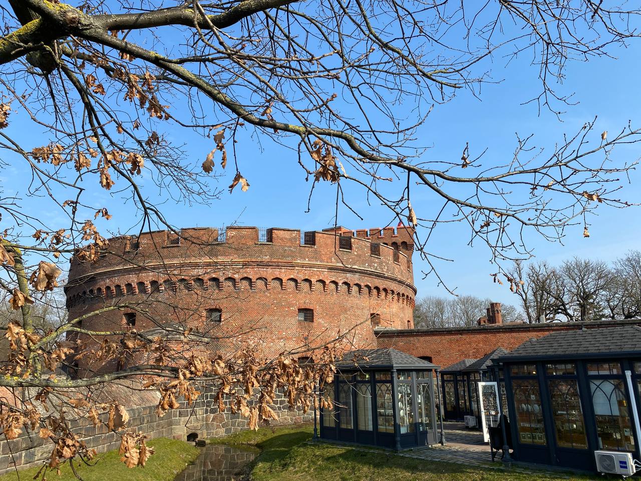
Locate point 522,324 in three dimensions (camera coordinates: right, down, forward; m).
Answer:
(8.94, 3.72, 21.34)

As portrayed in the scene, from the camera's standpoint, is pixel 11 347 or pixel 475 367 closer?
pixel 11 347

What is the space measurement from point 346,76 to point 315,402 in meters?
3.49

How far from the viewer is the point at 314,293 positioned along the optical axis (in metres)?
21.0

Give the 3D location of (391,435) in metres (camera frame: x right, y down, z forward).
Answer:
(1.91, 5.24, 12.95)

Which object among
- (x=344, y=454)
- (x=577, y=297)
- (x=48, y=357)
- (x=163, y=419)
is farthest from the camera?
(x=577, y=297)

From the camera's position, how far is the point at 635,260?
39031 mm

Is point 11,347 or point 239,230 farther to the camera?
point 239,230

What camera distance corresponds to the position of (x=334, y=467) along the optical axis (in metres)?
12.1

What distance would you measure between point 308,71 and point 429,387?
42.2 feet

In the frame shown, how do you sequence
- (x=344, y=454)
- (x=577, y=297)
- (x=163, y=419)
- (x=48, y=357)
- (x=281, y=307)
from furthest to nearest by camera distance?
(x=577, y=297)
(x=281, y=307)
(x=163, y=419)
(x=344, y=454)
(x=48, y=357)

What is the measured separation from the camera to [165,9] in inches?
147

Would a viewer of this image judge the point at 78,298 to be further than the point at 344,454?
Yes

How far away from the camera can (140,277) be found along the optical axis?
20297 millimetres

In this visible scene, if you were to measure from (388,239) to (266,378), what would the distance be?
26.3 meters

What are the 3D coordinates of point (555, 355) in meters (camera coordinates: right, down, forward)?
(5.00, 2.46, 10.26)

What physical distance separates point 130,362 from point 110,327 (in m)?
2.40

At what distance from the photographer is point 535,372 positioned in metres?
10.7

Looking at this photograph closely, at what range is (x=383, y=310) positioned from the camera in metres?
23.5

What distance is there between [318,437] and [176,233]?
11.7m

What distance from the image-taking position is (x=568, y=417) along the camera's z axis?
32.8 ft

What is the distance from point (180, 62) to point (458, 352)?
69.2ft

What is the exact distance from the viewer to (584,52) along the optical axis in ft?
14.1
